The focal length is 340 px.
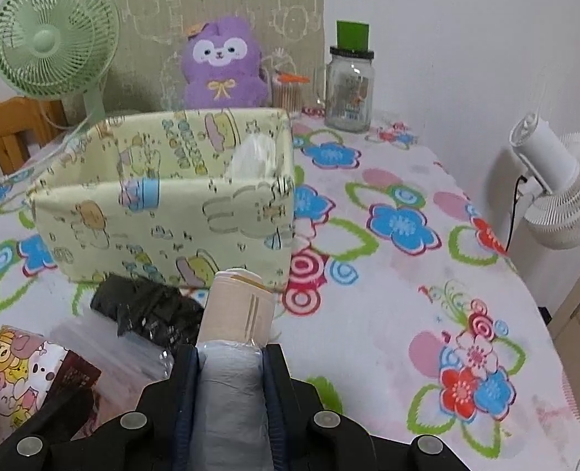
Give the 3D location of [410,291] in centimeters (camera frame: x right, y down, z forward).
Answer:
(10.1, 4.4, 26.9)

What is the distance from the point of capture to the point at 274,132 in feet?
1.073

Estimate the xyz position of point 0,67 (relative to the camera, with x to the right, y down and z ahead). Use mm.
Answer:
(-423, -283, 334)

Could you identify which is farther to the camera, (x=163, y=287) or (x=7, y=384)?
(x=163, y=287)

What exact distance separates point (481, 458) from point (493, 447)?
0.040 ft

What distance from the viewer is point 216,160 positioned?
339 mm

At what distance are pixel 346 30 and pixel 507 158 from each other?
1.767 feet

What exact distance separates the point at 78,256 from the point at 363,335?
224mm

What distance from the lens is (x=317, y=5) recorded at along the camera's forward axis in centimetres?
53.0

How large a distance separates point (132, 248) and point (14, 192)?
1.158 feet

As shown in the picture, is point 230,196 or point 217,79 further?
point 217,79

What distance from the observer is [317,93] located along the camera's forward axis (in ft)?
2.027

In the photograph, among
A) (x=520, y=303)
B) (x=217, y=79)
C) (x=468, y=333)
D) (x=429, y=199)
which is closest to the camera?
(x=468, y=333)

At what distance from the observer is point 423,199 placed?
0.390 m

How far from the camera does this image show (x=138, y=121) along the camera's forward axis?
0.309 meters

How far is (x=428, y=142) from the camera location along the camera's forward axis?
703mm

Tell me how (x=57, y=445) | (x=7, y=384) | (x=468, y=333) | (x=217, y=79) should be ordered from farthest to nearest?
(x=217, y=79) > (x=468, y=333) > (x=7, y=384) > (x=57, y=445)

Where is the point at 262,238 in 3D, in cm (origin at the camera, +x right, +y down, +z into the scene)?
(-1.8, 0.2, 22.4)

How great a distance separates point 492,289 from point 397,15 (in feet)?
1.767

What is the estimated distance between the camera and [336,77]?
49.8cm

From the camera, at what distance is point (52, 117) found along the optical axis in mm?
568

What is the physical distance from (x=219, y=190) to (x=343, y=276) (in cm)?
13.1

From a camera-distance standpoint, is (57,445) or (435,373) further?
(435,373)
